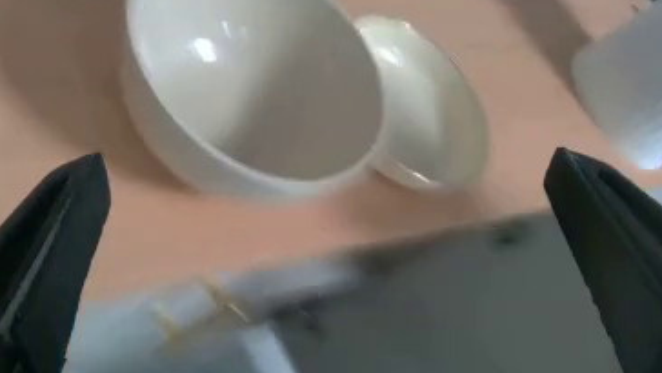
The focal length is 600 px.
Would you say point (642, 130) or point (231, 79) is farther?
point (642, 130)

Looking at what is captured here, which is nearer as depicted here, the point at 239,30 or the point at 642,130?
the point at 239,30

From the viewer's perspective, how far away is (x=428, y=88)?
45.5 cm

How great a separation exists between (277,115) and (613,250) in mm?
249

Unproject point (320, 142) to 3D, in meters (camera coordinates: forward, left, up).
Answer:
(0.312, 0.006, 0.023)

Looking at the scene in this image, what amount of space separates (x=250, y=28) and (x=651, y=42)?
43.7cm

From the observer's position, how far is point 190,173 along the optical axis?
0.24 m

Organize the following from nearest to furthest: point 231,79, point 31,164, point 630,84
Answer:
point 31,164
point 231,79
point 630,84

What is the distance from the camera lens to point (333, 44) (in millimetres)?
327

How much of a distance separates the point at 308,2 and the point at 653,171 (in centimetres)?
49.4

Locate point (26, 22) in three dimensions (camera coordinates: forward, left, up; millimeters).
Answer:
(273, 145, 78)

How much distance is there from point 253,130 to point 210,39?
54 mm

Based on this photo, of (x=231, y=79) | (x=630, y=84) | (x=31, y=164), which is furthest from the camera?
(x=630, y=84)

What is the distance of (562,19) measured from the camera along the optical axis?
2.410 feet

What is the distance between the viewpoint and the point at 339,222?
34.2 cm

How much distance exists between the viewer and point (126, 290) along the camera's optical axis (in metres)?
0.24

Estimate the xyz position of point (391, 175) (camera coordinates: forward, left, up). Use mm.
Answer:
(374, -37, 6)

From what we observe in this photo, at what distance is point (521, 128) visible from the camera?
0.54 metres

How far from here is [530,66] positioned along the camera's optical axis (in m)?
0.62

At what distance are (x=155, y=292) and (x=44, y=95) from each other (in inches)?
4.06

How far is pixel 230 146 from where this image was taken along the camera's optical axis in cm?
31.9

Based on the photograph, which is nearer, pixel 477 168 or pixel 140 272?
pixel 140 272

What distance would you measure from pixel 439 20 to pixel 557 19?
252mm
